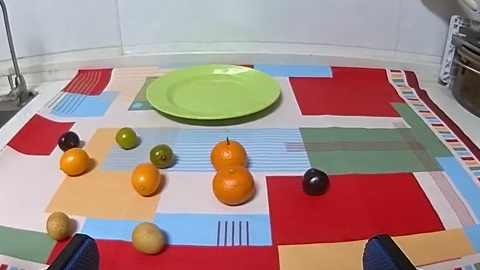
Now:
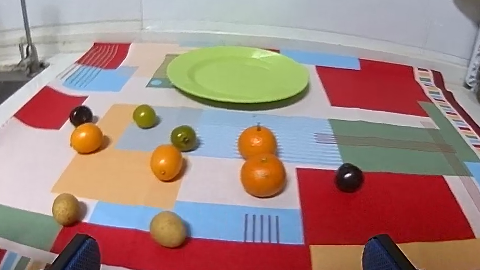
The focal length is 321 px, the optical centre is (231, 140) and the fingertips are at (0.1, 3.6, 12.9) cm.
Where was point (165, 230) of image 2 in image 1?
[144, 239]
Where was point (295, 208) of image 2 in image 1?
[264, 213]
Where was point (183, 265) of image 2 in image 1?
[162, 268]
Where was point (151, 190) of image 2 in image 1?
[132, 205]
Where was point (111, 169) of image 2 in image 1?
[97, 188]
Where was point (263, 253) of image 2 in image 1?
[235, 255]
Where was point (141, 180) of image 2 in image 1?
[123, 196]
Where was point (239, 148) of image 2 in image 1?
[211, 161]
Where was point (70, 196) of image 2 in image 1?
[62, 214]
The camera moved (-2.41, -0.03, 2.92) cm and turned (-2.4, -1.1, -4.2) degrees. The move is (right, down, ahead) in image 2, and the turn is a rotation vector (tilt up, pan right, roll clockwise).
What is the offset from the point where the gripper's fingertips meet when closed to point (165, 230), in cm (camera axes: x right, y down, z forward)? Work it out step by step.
In image 1: (144, 239)
Lens distortion: too large to triangulate
Estimated depth ≈ 22.9 cm
Right of the camera ≈ -4.9 cm
Down from the camera ≈ 6.7 cm
From the fingertips = (right, down, depth) − fingertips = (-4.9, 6.7, 22.9) − (0.1, 3.6, 12.9) = (-5.0, 3.1, 10.0) cm
Between the fingers? no
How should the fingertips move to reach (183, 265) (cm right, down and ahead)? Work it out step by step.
In image 1: (162, 268)
Lens distortion: too large to triangulate
Estimated depth ≈ 22.5 cm
Right of the camera ≈ -3.6 cm
Down from the camera ≈ 9.3 cm
From the fingertips = (right, down, depth) − fingertips = (-3.6, 9.3, 22.5) − (0.1, 3.6, 12.9) = (-3.7, 5.7, 9.6) cm
Between the fingers? no
